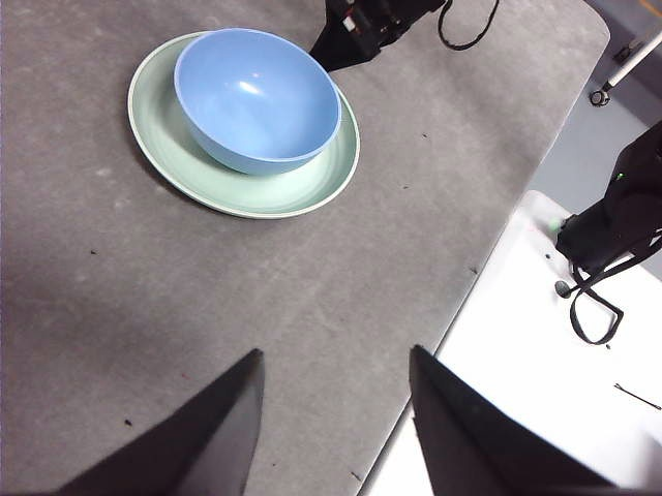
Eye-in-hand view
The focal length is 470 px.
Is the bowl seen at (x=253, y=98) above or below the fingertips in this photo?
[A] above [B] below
[A]
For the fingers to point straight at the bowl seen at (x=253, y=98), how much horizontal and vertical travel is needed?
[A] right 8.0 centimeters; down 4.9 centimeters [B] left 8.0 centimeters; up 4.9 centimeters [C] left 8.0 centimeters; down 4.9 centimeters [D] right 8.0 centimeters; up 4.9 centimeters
[B]
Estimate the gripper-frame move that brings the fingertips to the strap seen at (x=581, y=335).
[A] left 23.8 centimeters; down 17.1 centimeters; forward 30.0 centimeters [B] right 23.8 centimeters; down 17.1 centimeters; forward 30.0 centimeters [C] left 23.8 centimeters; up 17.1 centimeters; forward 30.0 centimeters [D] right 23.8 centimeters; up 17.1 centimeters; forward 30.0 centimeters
[B]
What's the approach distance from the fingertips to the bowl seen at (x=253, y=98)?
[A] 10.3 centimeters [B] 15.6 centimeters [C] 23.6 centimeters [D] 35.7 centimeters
[D]
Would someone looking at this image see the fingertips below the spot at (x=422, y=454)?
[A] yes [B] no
[B]
